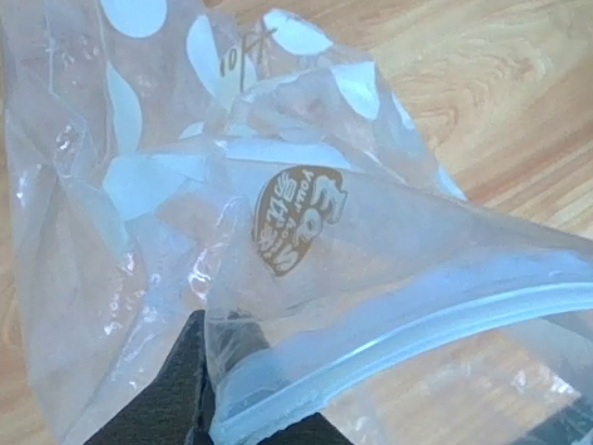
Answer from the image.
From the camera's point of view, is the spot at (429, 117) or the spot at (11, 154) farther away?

The spot at (429, 117).

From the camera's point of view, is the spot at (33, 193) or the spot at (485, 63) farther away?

The spot at (485, 63).

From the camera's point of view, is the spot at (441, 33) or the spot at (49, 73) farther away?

The spot at (441, 33).

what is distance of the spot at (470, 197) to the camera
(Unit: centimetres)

About 41.0 centimeters.

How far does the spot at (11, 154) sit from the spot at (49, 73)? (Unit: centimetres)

About 3.6 centimeters.

